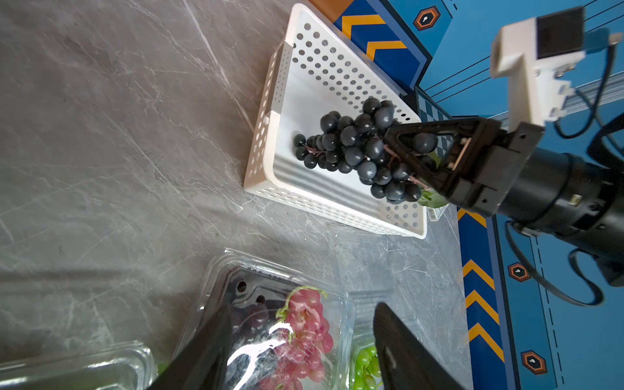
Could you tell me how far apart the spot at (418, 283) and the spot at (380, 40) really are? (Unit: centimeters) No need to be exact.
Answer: ~51 centimeters
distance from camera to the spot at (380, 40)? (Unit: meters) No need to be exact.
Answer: ~0.49 meters
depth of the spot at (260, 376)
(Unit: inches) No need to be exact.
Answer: ~7 inches
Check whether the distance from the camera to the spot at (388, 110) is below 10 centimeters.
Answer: No
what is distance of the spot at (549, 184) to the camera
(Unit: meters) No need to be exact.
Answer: ~0.16 meters
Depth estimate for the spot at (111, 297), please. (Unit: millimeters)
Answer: ~178 millimeters
